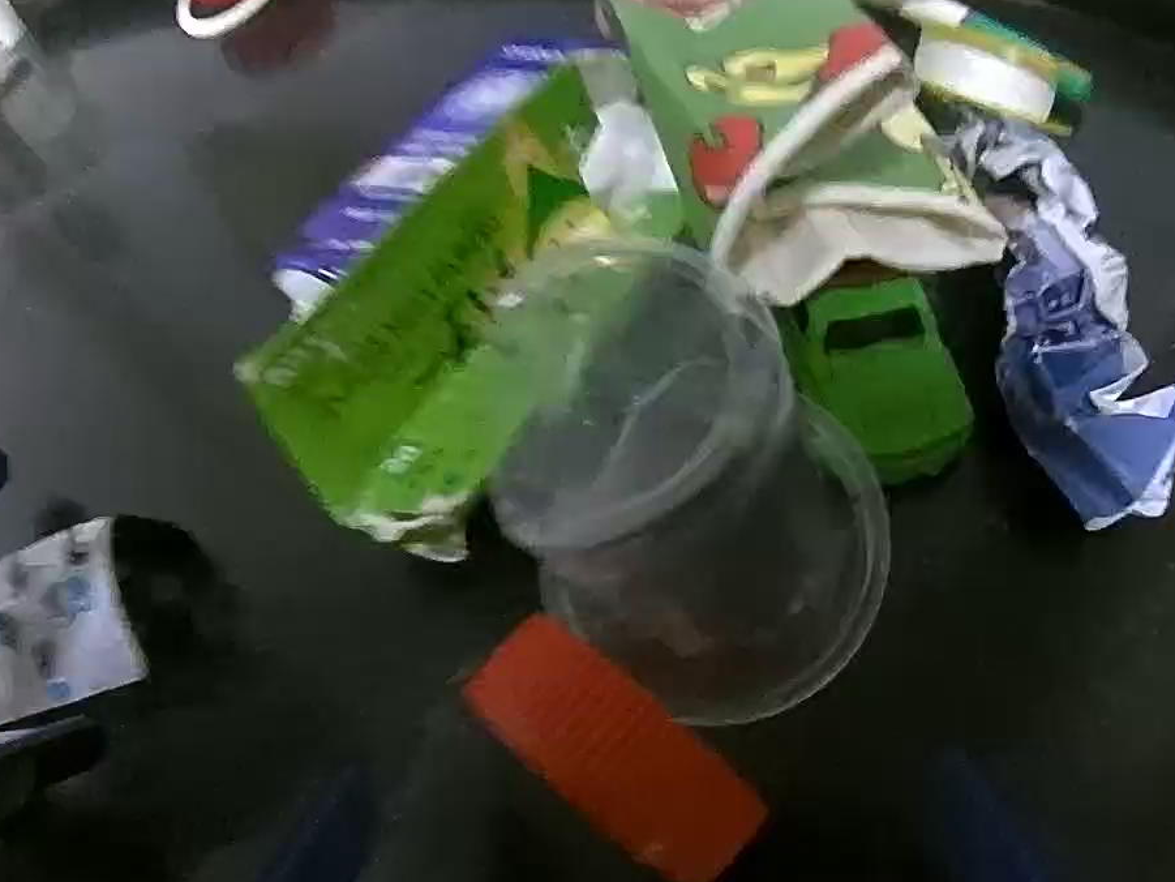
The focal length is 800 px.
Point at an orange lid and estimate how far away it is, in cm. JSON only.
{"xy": [614, 766], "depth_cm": 10.3}
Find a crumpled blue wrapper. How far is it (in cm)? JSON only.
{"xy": [1084, 362], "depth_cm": 14.3}
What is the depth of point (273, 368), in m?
0.13
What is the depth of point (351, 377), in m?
0.15
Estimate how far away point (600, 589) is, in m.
0.11
